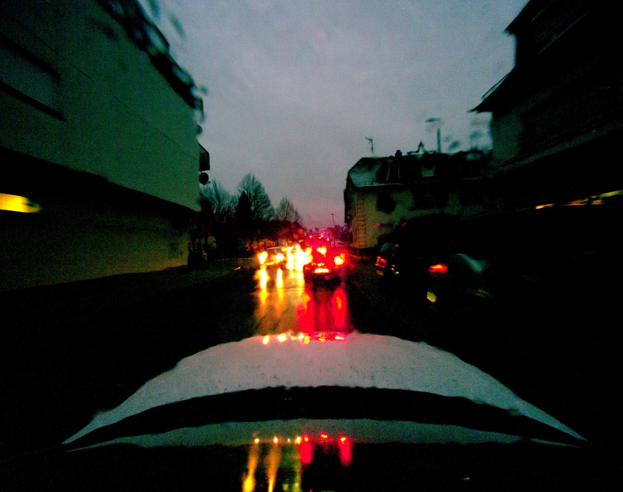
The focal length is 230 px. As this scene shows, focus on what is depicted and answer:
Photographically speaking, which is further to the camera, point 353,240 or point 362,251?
point 353,240

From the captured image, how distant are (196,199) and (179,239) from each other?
246cm

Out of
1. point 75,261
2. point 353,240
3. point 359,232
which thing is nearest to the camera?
point 75,261

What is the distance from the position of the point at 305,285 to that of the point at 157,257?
24.3 ft

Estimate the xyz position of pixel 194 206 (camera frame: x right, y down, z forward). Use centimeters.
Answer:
(-689, -216, 1328)

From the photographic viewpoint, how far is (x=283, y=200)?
53025mm

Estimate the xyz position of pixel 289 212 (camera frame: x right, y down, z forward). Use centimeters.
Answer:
(-615, -731, 5389)

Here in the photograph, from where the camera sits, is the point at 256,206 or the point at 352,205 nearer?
the point at 352,205

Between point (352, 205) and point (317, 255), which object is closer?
point (317, 255)

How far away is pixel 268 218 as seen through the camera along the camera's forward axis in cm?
3342

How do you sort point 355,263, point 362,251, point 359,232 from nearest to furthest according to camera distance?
point 355,263 < point 362,251 < point 359,232

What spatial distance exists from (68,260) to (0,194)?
2.20 meters

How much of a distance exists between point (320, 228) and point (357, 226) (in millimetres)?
45548

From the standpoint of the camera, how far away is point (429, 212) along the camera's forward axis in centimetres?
1020

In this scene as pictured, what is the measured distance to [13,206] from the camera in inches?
232

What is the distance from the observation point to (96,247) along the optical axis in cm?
803

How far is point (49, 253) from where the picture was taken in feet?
21.7

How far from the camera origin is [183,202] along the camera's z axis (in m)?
12.2

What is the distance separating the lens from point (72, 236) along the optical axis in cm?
726

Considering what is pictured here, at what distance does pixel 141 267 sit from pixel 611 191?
54.1 feet

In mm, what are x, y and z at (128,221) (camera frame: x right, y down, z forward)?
(-7681, -944, 9578)

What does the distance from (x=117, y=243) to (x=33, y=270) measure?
2.80 metres

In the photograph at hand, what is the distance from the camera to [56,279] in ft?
22.1
